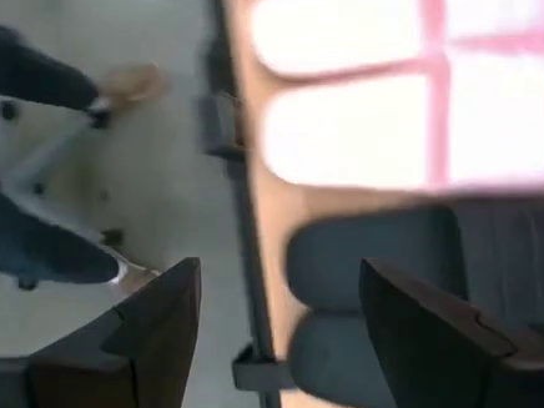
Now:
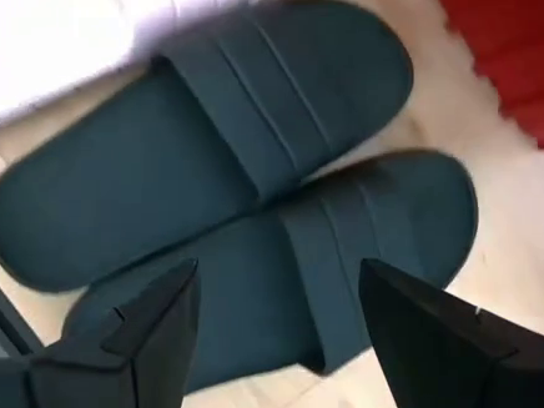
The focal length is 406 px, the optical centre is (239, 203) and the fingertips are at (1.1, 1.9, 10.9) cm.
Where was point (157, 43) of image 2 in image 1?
[449, 194]
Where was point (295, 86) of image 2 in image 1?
[534, 260]
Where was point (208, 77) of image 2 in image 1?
[475, 232]
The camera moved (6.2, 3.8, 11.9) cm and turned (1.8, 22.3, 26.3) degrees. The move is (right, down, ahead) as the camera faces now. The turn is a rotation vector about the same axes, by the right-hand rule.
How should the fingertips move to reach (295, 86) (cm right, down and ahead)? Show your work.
Match in image 1: (534, 260)
Lens distortion: small
Without the rotation = (534, 260) rotated by (-1.8, -22.3, -26.3) degrees = (341, 180)
Shift in y = 180 - 86 = 94 px
Pixels from centre = 180 - 203 = -23 px
Depth = (focal length · move down - pixels from centre · move ahead) / shift = (406 · 3.8 - (-23) · 11.9) / 94 = (1542.8 - (-273.7)) / 94 = 1816.5 / 94 = 19.3 cm
Right of the camera = (x - centre x) · depth / focal length = (295 - 239) · 19.3 / 406 = 2.7 cm
Down from the camera = (y - centre y) · depth / focal length = (86 - 203) · 19.3 / 406 = -5.6 cm
From the fingertips = (right, down, depth) - fingertips = (2.7, -5.6, 19.3) - (1.1, 1.9, 10.9) = (1.6, -7.5, 8.4) cm
Between the fingers? no
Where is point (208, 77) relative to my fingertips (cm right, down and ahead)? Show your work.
Match in image 1: (475, 232)
Lens distortion: small
Without the rotation = (475, 232) rotated by (-1.8, -22.3, -26.3) degrees = (293, 179)
Shift in y = 179 - 77 = 102 px
Pixels from centre = 179 - 203 = -24 px
Depth = (focal length · move down - pixels from centre · move ahead) / shift = (406 · 3.8 - (-24) · 11.9) / 102 = (1542.8 - (-285.6)) / 102 = 1828.4 / 102 = 17.9 cm
Right of the camera = (x - centre x) · depth / focal length = (208 - 239) · 17.9 / 406 = -1.4 cm
Down from the camera = (y - centre y) · depth / focal length = (77 - 203) · 17.9 / 406 = -5.6 cm
From the fingertips = (right, down, depth) - fingertips = (-1.4, -5.6, 17.9) - (1.1, 1.9, 10.9) = (-2.5, -7.5, 7.0) cm
Between the fingers? no
